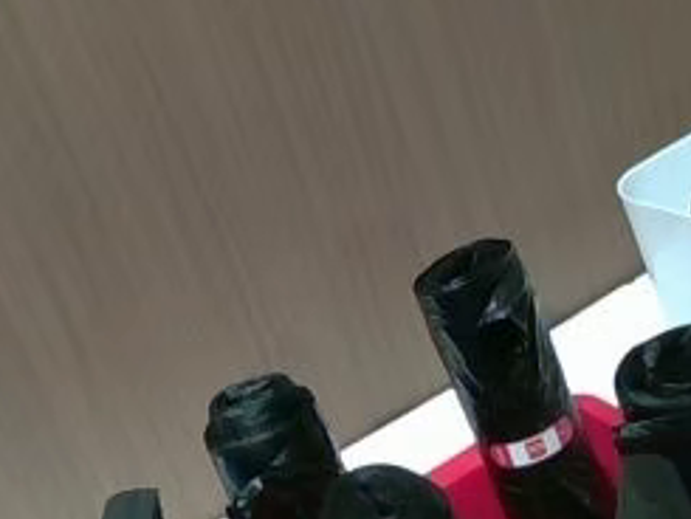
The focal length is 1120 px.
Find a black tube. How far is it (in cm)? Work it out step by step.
Pixel: (475, 300)
Edges: (483, 458), (580, 419)
Size in the image = √((580 - 483)² + (458 - 419)²) = 105 px
Physical size ≈ 4.1 cm
Distance = focal length × physical size / size in the image = 1120 × 4.1 / 105 = 43.7 cm
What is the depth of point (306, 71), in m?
0.584
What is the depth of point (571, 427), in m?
0.432
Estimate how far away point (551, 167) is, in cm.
66.3
